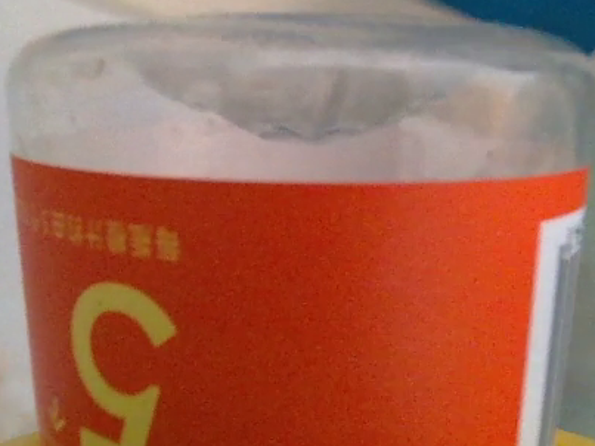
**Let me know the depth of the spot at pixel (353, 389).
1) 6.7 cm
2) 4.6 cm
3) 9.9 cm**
2

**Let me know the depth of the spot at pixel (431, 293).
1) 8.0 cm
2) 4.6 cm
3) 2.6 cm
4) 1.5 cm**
2

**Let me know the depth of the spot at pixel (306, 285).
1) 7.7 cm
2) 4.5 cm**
2

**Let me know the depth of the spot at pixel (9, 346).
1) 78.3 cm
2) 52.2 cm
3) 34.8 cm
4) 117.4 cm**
3

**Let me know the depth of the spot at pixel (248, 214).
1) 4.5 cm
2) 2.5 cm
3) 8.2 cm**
1

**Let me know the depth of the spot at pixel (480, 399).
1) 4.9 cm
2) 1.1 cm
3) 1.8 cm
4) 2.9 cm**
1

